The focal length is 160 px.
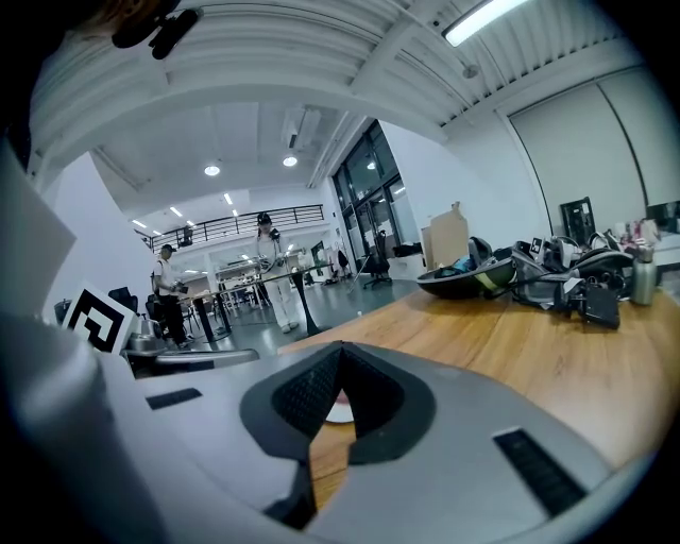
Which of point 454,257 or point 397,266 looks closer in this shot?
point 454,257

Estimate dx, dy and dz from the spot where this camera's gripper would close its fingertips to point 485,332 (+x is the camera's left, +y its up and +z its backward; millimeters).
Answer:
(-369, -113, -205)

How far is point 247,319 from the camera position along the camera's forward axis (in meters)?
3.22

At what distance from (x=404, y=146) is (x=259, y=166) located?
5457mm

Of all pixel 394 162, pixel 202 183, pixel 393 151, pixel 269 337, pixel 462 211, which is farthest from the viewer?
pixel 202 183

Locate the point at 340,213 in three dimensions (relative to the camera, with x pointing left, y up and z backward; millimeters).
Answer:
(71, 2164, -6277)

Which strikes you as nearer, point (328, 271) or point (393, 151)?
point (393, 151)

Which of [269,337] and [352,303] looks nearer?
[269,337]

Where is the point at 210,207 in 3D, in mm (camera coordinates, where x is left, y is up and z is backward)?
(5119, 2302, -5031)

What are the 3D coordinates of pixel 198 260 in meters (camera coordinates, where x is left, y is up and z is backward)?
(5.370, 0.219, -4.808)

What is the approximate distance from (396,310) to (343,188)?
6204 millimetres

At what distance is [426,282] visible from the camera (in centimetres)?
60.0

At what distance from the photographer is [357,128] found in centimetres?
389.7

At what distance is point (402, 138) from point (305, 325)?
415.4 centimetres

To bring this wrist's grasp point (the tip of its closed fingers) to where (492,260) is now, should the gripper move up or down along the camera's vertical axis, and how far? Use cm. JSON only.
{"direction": "up", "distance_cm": 7.4}

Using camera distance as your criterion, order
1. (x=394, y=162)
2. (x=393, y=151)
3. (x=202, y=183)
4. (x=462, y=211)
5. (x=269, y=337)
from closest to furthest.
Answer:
(x=269, y=337) → (x=462, y=211) → (x=393, y=151) → (x=394, y=162) → (x=202, y=183)

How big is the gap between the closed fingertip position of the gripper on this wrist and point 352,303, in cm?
281.7

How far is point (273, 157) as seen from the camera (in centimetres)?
519.3

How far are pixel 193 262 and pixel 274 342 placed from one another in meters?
5.63

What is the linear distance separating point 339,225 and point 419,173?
3774 millimetres

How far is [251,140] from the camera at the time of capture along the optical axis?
13.724 feet

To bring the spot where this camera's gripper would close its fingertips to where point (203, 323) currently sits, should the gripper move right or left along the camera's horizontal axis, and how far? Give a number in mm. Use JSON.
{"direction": "left", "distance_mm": 2305}

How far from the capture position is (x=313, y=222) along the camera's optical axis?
6503 mm

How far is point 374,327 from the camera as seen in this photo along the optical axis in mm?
551

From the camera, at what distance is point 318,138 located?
15.625ft

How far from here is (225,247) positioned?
203.34 inches

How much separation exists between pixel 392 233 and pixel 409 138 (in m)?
2.40
